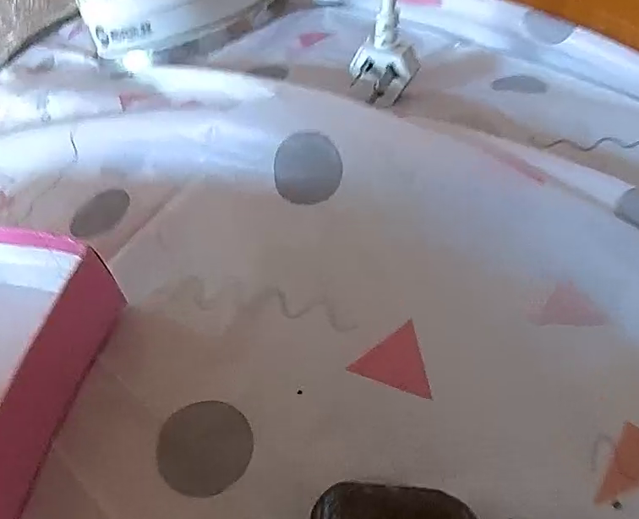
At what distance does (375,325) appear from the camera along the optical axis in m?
0.168

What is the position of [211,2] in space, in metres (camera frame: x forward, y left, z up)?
(0.328, 0.078, 0.183)

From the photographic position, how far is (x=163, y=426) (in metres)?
0.152

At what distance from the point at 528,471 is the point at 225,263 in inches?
5.07

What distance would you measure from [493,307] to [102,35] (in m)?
0.341

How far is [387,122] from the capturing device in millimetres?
201

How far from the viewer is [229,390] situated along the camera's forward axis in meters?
0.158

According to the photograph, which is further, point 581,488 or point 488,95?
point 488,95

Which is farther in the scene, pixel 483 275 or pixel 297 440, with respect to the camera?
pixel 483 275

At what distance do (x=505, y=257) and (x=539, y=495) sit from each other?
0.085m

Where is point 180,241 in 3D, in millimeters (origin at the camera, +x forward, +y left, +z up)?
(207, 56, 9)

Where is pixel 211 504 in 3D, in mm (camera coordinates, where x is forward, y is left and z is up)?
(134, 32, -68)

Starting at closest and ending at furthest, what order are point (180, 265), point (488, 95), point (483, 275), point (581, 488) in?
point (581, 488)
point (483, 275)
point (180, 265)
point (488, 95)

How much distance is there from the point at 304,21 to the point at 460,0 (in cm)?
11.2

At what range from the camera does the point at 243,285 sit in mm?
186

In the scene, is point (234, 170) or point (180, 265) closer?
point (180, 265)

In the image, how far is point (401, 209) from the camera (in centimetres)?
19.4

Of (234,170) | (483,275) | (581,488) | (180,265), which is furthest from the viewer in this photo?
(234,170)

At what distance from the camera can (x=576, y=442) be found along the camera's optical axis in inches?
5.32

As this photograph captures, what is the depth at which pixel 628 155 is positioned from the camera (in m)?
0.212

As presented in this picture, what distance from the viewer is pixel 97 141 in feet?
0.862

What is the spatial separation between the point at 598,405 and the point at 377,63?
19.2 cm

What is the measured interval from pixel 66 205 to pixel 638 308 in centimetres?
25.9
